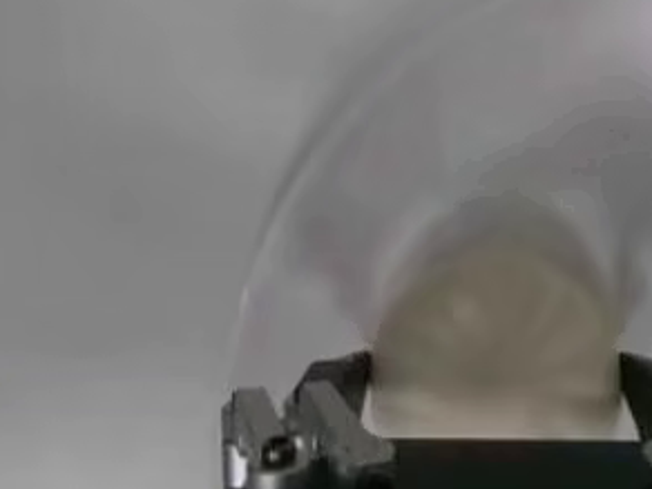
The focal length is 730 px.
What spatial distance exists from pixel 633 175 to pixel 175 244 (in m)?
0.158

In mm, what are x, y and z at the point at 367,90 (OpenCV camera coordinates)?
(15, -53, 252)

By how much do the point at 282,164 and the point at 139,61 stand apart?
0.203 ft

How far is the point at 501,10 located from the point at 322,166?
7.5 cm

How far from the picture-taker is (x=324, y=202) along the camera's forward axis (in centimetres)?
23.6

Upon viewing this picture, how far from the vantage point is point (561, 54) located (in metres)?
0.221

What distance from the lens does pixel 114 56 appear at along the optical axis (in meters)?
0.268

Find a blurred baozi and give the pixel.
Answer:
(499,320)

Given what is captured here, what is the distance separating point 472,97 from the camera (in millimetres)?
228

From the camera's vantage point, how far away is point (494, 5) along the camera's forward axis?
220mm

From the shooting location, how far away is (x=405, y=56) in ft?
0.741

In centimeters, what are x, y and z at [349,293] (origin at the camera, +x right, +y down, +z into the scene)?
(0.9, 1.6, 24.3)

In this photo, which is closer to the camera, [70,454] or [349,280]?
[349,280]

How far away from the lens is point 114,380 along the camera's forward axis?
0.891 ft

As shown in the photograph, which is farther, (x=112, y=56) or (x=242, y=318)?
(x=112, y=56)

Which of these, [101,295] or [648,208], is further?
[101,295]

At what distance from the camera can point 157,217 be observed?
0.875 ft

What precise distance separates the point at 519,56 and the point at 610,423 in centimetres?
11.8
